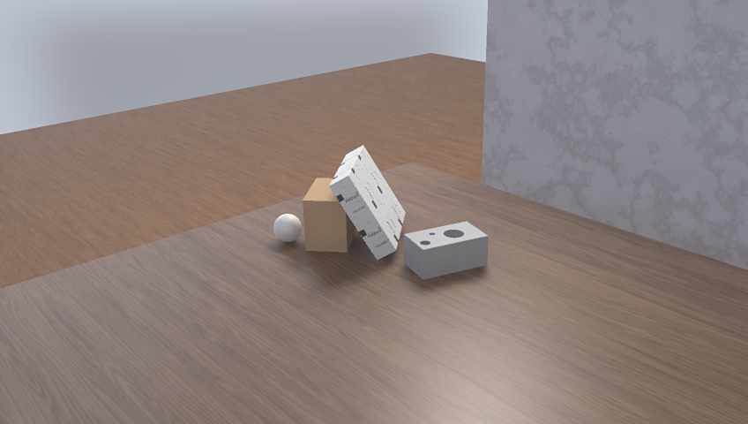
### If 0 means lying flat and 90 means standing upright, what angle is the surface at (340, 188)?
90°

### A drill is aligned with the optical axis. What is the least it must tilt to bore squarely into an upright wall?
22°

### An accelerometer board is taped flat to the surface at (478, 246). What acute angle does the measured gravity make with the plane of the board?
0°

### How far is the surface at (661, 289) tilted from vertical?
90°

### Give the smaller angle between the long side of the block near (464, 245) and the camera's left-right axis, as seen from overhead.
24°

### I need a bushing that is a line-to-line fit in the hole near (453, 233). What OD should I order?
29 mm

